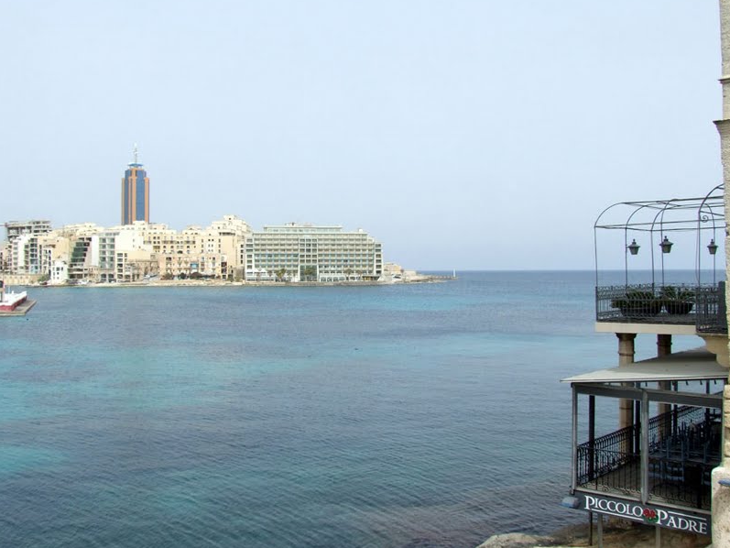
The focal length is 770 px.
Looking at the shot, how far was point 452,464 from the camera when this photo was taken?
90.8ft

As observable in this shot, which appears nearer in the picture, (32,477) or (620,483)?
(620,483)

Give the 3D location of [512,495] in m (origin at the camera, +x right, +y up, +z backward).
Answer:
(4.50, -6.75, -23.99)

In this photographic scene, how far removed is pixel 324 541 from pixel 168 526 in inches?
177

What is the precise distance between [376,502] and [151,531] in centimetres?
660

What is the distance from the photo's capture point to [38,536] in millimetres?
20675

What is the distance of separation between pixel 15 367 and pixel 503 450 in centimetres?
3917

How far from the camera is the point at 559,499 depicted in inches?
921

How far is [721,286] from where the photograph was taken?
15.6 meters

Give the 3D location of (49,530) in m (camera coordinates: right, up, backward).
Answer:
(-8.62, -6.97, -21.15)

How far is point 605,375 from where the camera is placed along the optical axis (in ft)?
50.3

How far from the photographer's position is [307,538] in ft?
68.2

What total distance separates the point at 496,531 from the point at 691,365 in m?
7.79

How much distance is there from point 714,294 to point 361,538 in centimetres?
1089

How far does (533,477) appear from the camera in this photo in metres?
25.9

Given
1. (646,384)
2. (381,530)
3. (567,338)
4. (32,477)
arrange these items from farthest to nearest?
(567,338)
(32,477)
(381,530)
(646,384)

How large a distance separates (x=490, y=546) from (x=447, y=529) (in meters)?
3.28

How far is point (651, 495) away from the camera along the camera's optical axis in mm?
15104

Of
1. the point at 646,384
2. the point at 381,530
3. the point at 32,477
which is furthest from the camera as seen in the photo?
the point at 32,477

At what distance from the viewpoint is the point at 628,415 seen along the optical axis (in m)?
19.0

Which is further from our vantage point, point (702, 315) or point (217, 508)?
point (217, 508)

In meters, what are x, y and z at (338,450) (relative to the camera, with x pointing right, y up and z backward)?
(-1.03, -6.80, -30.10)

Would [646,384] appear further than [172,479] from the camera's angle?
No
